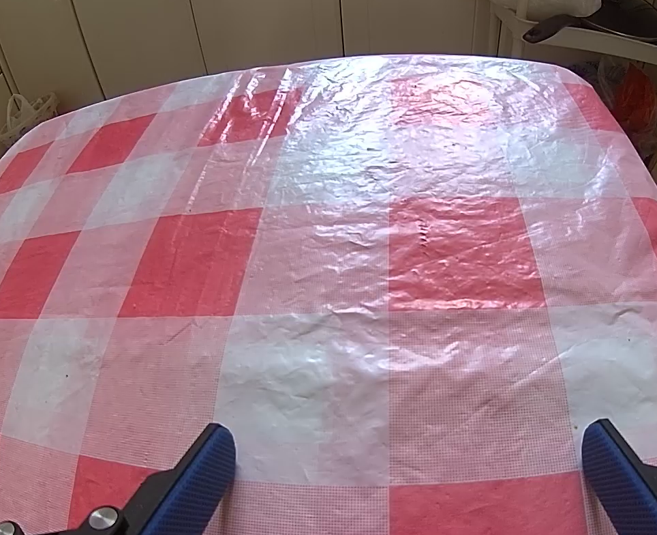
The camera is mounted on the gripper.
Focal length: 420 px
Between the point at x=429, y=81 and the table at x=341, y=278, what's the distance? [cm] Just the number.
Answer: 15.8
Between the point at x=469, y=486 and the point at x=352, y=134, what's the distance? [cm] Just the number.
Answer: 17.2
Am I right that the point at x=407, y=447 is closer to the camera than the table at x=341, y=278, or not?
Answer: Yep
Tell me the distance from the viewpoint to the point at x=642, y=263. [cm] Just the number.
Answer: 13.1
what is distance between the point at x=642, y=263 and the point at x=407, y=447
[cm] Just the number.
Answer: 11.6
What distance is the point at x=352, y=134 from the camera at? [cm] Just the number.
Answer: 21.0
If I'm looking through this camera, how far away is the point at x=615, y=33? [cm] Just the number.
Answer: 53.9
